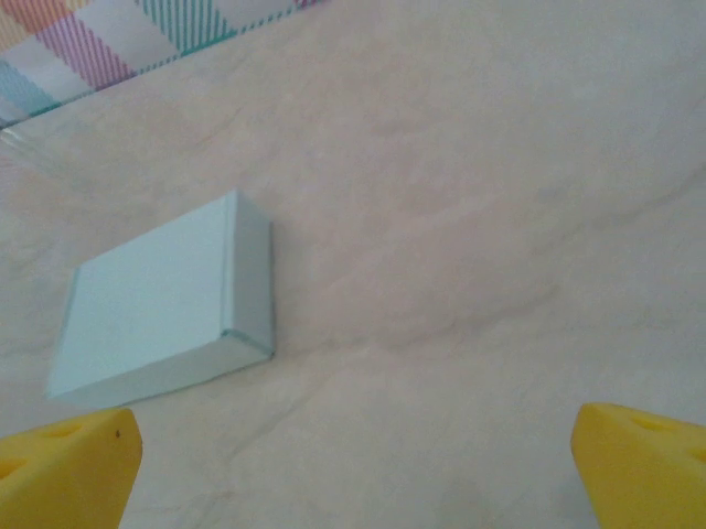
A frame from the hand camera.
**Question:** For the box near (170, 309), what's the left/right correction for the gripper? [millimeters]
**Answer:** 107 millimeters left, roughly.

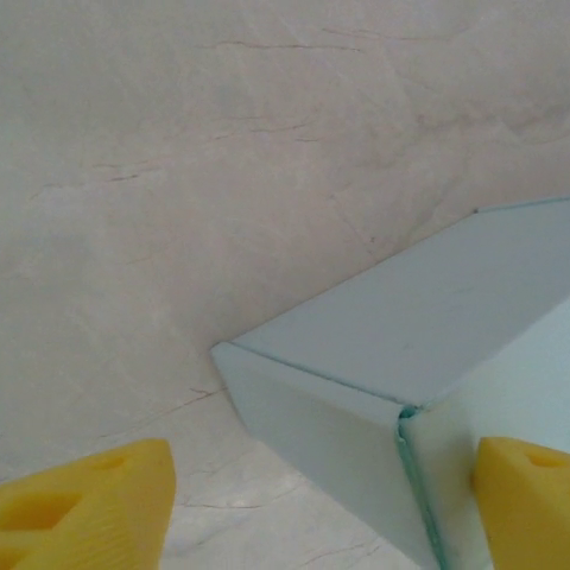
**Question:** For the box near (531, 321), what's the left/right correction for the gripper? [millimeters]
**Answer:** 47 millimeters right, roughly.

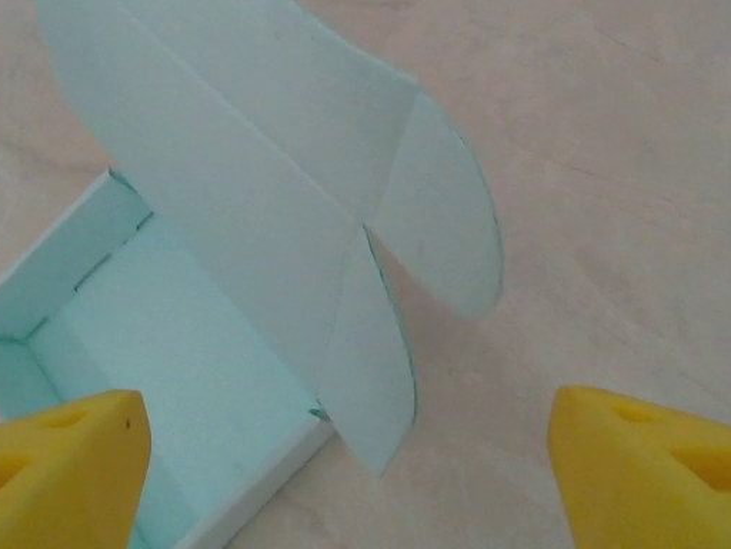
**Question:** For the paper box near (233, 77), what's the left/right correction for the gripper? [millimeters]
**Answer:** 28 millimeters left, roughly.

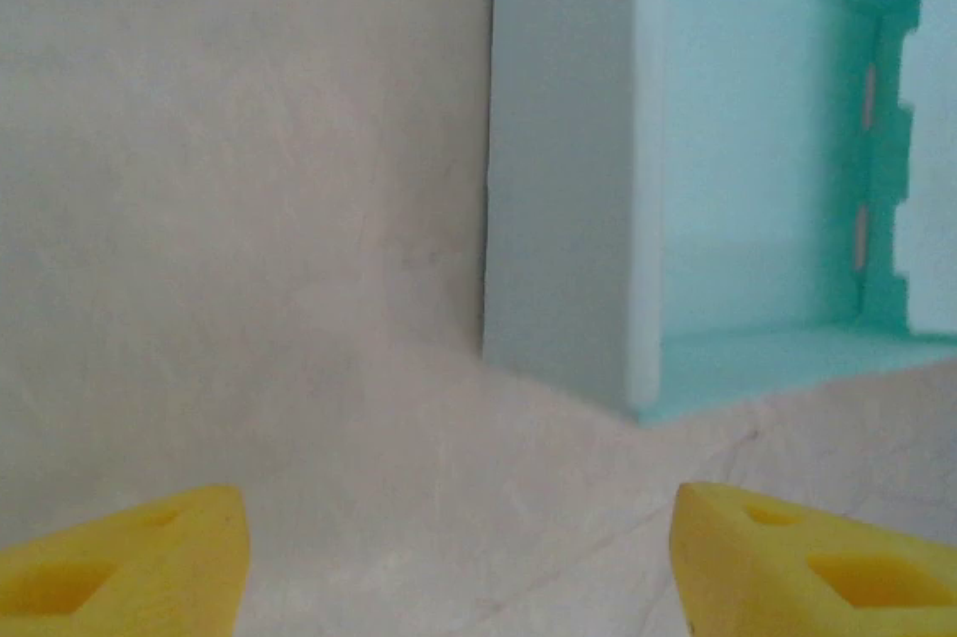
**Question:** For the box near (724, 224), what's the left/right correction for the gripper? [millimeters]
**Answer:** 73 millimeters right, roughly.

